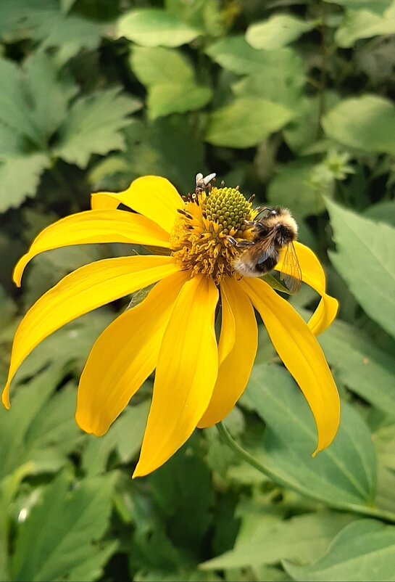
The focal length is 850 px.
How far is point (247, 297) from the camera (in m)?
0.184
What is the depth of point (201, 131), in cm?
32.9
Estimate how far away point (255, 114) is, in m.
0.308
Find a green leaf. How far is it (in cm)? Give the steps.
Location: (283, 541)
Opposite edges: (200, 566), (352, 518)
Span in the image = sqrt((352 - 200)^2 + (566 - 518)^2) = 159 px
Physical span: about 4.2 cm
Distance from the camera = focal length * physical span / span in the image = 850 * 4.2 / 159 = 22.5 cm
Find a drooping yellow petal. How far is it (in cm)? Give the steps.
Location: (183, 374)
Opposite edges: (154, 469), (207, 278)
Span in the image = sqrt((207 - 154)^2 + (469 - 278)^2) = 198 px
Physical span: about 3.8 cm
Distance from the camera = focal length * physical span / span in the image = 850 * 3.8 / 198 = 16.3 cm
